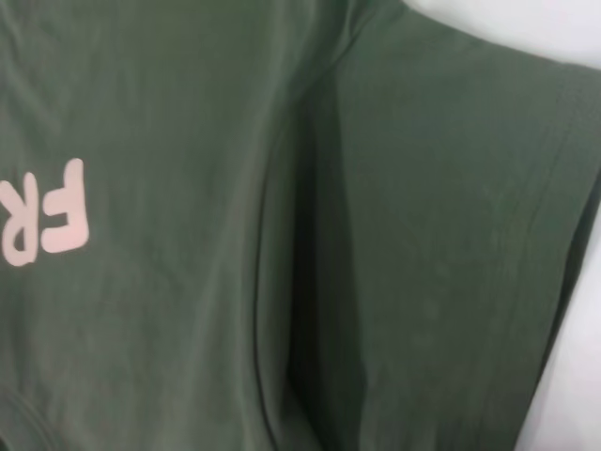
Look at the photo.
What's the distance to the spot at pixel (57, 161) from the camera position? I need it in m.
Approx. 0.313 metres.

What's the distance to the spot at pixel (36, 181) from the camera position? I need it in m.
Approx. 0.320 metres.

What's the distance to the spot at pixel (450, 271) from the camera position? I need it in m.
Approx. 0.206 metres.

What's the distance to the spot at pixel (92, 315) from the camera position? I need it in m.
Approx. 0.290 metres.

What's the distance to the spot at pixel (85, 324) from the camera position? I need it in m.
Approx. 0.292 metres.

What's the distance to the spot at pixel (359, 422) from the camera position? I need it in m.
Approx. 0.217 metres.

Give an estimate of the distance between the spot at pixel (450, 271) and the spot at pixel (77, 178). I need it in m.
Approx. 0.203 metres.

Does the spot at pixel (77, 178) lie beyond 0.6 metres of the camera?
No.

